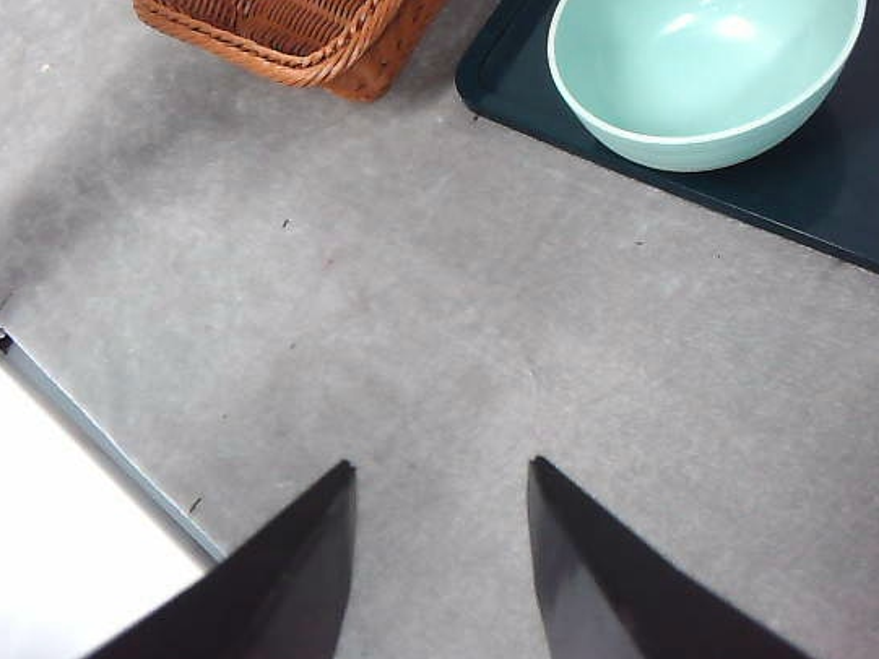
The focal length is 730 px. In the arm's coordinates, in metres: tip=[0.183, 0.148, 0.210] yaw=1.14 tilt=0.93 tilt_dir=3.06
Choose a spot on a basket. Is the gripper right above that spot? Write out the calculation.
Basket: at (304, 2)
Spot straight below the gripper: (640, 600)
Error right in the image ≈ -0.162 m
Error up in the image ≈ 0.356 m
Image right, in the arm's axes = (cos(yaw), sin(yaw)) = (cos(1.14), sin(1.14)) = (0.418, 0.909)
Image up, in the arm's axes = (-sin(yaw), cos(yaw)) = (-0.909, 0.418)
Move = error right × image right + error up × image up = -0.162 × (0.418, 0.909) + 0.356 × (-0.909, 0.418) = (-0.391, 0.002) m
Goal = tip + move = (0.183, 0.148) + (-0.391, 0.002) = (-0.208, 0.150) m
Distance to move = √((-0.391)² + 0.002²) = 0.391 m
Lined up (within 0.02 m)? 0.391 ≥ 0.02, so no
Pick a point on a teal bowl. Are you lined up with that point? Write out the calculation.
Teal bowl: at (702, 34)
Spot straight below the gripper: (640, 600)
Error right in the image ≈ 0.061 m
Error up in the image ≈ 0.246 m
Image right, in the arm's axes = (cos(yaw), sin(yaw)) = (cos(1.14), sin(1.14)) = (0.418, 0.909)
Image up, in the arm's axes = (-sin(yaw), cos(yaw)) = (-0.909, 0.418)
Move = error right × image right + error up × image up = 0.061 × (0.418, 0.909) + 0.246 × (-0.909, 0.418) = (-0.198, 0.158) m
Goal = tip + move = (0.183, 0.148) + (-0.198, 0.158) = (-0.015, 0.306) m
Distance to move = √((-0.198)² + 0.158²) = 0.253 m
Lined up (within 0.02 m)? 0.253 ≥ 0.02, so no
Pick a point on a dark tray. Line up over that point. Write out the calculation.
Dark tray: at (853, 187)
Spot straight below the gripper: (640, 600)
Error right in the image ≈ 0.105 m
Error up in the image ≈ 0.154 m
Image right, in the arm's axes = (cos(yaw), sin(yaw)) = (cos(1.14), sin(1.14)) = (0.418, 0.909)
Image up, in the arm's axes = (-sin(yaw), cos(yaw)) = (-0.909, 0.418)
Move = error right × image right + error up × image up = 0.105 × (0.418, 0.909) + 0.154 × (-0.909, 0.418) = (-0.096, 0.160) m
Goal = tip + move = (0.183, 0.148) + (-0.096, 0.160) = (0.087, 0.308) m
Distance to move = √((-0.096)² + 0.160²) = 0.187 m
Already lined up (within 0.02 m)? 0.187 ≥ 0.02, so no
